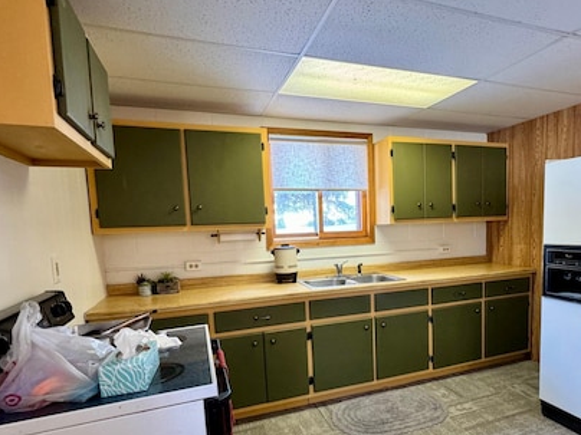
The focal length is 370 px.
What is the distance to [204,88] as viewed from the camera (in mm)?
2670

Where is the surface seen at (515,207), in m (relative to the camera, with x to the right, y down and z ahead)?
(2.26, -0.09, 3.49)

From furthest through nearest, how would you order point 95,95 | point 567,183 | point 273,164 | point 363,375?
1. point 273,164
2. point 363,375
3. point 567,183
4. point 95,95

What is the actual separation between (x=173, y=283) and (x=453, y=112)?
2.70m

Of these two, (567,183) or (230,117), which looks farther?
(230,117)

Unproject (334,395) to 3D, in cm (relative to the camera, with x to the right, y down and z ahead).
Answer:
(35, 140, 274)

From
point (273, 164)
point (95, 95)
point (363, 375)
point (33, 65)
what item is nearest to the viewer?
point (33, 65)

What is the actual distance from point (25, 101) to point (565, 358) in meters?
2.95

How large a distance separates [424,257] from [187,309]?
7.77 feet

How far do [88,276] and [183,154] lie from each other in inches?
40.5

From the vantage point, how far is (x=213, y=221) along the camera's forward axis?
2.89 metres

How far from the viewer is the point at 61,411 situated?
1.08m

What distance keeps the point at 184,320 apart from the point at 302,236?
1324 mm

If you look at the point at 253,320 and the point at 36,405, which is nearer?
the point at 36,405

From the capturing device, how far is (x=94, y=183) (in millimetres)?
2723

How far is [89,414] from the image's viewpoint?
1.07m

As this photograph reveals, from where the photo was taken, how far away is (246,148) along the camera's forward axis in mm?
2980

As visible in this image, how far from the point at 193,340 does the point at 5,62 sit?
1161 mm

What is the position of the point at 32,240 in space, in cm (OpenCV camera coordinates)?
(-107, 12, 174)

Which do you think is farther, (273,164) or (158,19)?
(273,164)

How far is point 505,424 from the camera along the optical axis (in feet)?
7.23

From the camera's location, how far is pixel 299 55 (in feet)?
7.15

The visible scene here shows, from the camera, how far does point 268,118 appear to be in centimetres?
332
